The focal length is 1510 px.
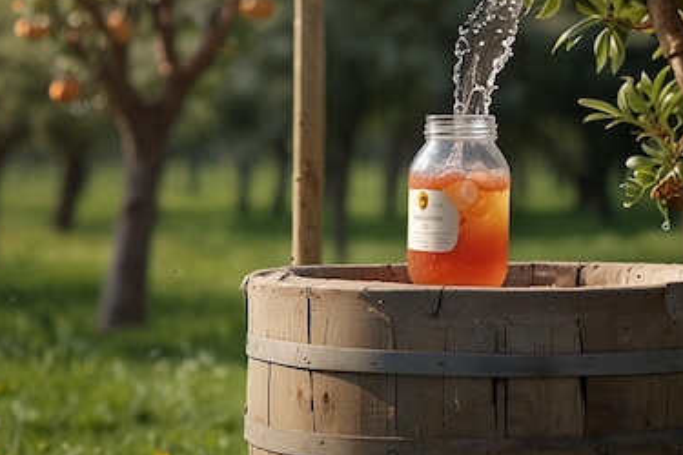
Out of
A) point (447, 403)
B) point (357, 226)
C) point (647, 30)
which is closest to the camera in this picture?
point (447, 403)

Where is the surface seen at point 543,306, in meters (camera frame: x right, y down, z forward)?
(0.42, 0.16, 3.11)

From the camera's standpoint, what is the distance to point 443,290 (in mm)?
3148

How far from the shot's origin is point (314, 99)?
16.5 ft

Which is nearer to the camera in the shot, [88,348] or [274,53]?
[88,348]

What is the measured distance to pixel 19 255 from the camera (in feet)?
66.9

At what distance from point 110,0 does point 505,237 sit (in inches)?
258

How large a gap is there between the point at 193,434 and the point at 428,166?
3.09m

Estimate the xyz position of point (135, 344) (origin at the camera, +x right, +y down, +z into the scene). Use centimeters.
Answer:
(-138, 79, 1020)

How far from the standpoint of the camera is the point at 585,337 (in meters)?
3.13

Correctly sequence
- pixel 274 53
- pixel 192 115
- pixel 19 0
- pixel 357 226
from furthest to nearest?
pixel 357 226 > pixel 192 115 > pixel 274 53 > pixel 19 0

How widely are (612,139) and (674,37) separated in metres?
18.9

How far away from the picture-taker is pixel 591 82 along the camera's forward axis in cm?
1966

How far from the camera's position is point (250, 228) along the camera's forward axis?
30019mm

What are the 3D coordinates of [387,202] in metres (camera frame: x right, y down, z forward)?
(0.91, -0.49, 30.29)

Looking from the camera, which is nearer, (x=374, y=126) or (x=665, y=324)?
(x=665, y=324)

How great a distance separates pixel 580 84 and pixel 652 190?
52.4 feet

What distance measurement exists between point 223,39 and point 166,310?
12.2ft

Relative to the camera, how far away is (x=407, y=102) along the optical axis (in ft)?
58.4

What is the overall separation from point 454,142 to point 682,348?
76cm

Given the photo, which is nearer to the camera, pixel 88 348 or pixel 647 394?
pixel 647 394

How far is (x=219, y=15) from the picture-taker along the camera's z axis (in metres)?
10.1

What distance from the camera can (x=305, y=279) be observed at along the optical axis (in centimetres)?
353
